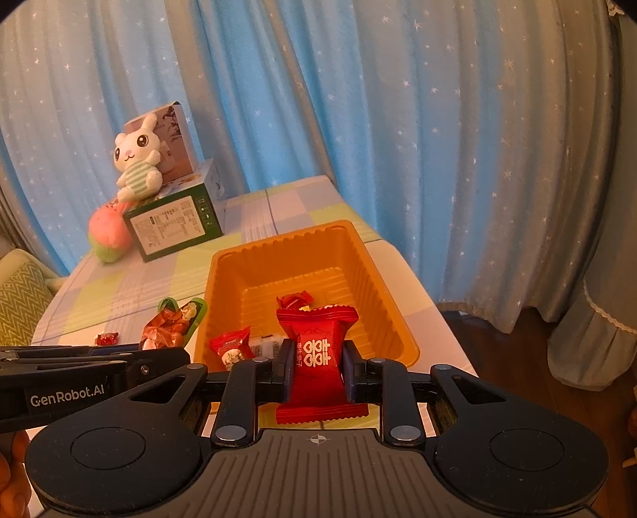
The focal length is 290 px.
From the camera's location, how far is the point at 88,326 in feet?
1.507

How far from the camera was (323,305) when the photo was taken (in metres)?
0.408

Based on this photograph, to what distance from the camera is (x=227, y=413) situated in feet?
0.214

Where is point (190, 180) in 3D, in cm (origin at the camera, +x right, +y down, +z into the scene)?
(-27.3, -20.7, 58.7)

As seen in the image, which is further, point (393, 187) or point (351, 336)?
point (393, 187)

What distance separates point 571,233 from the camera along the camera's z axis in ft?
2.712

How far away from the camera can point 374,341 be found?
1.080 ft

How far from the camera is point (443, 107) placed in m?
0.700

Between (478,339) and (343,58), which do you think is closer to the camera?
(343,58)

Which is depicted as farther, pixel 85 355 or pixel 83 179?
pixel 83 179

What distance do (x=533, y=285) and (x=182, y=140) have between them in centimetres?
132.7

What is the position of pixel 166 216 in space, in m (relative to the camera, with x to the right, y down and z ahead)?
(-0.314, -0.126, 0.562)

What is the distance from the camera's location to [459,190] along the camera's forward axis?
0.879 meters

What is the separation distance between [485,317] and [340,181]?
2.850ft

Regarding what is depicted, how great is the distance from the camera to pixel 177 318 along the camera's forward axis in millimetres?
184

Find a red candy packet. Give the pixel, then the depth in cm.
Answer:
(317, 351), 13.0 cm

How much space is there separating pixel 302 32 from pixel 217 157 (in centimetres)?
42.4

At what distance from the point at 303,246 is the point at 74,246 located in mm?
1328
